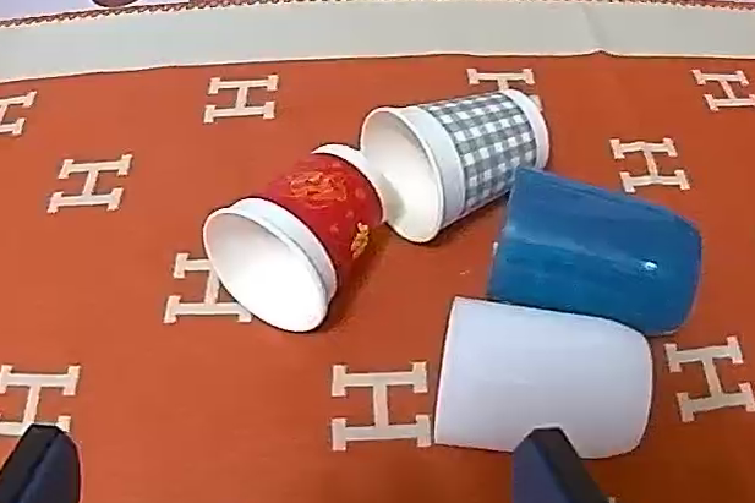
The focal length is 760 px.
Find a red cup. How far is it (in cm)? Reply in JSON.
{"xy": [288, 249], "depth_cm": 34.9}
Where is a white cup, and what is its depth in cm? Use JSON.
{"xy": [518, 370], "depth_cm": 30.2}
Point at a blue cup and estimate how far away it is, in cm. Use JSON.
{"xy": [579, 249], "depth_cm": 33.7}
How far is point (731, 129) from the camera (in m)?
0.456
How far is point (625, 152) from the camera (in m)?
0.448
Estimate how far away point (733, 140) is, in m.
0.450
